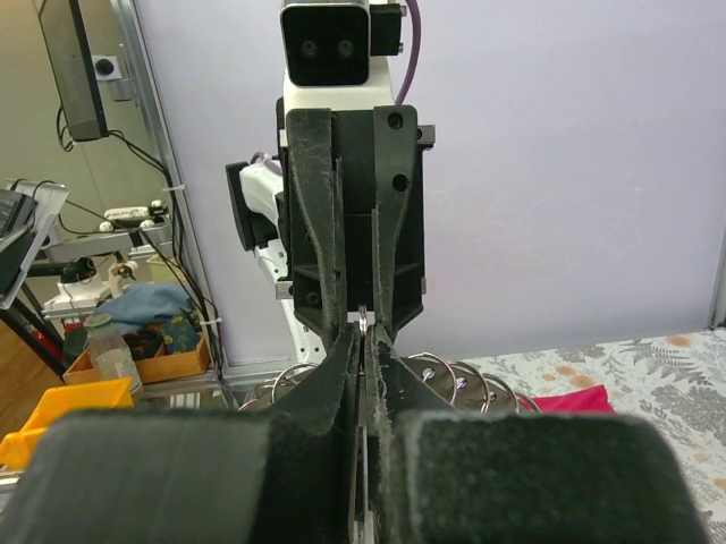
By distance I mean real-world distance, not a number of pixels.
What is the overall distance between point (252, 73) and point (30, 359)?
2.157 metres

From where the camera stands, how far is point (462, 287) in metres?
0.870

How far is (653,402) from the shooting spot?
0.670m

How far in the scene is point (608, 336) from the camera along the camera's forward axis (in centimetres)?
91.4

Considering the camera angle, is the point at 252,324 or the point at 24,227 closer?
the point at 24,227

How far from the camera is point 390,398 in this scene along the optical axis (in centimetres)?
8.4

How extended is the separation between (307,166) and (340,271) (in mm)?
59

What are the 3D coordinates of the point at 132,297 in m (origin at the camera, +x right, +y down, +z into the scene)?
(-0.557, 0.048, 1.046)

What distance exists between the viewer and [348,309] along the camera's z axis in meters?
0.227

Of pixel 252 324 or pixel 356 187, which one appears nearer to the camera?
pixel 356 187

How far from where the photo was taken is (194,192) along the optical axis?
0.783 m

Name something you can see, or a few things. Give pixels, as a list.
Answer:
- keyring (362, 320)

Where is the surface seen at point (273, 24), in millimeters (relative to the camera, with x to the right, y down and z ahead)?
(-145, -395, 687)

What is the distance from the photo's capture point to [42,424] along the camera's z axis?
28.75 inches

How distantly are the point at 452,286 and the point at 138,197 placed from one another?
6.599ft

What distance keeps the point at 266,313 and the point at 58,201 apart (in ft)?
1.320

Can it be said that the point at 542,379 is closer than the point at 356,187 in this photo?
No

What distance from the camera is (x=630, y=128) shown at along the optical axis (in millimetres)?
768
